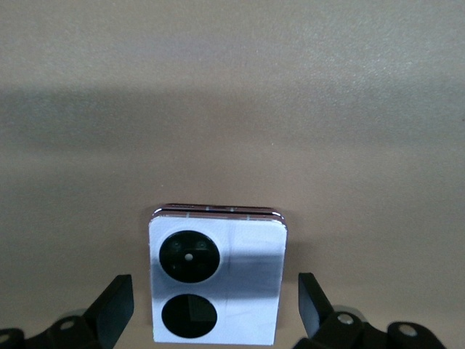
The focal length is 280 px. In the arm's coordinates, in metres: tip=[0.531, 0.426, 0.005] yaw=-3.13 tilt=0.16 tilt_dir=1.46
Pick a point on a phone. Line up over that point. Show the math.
Phone: pixel (219, 286)
Spot straight below the gripper: (215, 278)
Gap right in the picture ≈ 0.003 m
Gap up in the picture ≈ 0.002 m
Picture right, in the arm's axes = (cos(yaw), sin(yaw)) = (cos(-3.13), sin(-3.13)) = (-1.000, -0.012)
Picture up, in the arm's axes = (-sin(yaw), cos(yaw)) = (0.012, -1.000)
Move = gap right × picture right + gap up × picture up = 0.003 × (-1.000, -0.012) + 0.002 × (0.012, -1.000) = (-0.003, -0.002) m
Goal = tip + move = (0.531, 0.426) + (-0.003, -0.002) = (0.528, 0.424) m
Distance to move = √((-0.003)² + (-0.002)²) = 0.004 m
Lined up before moving (within 0.02 m)? 0.004 < 0.02, so yes
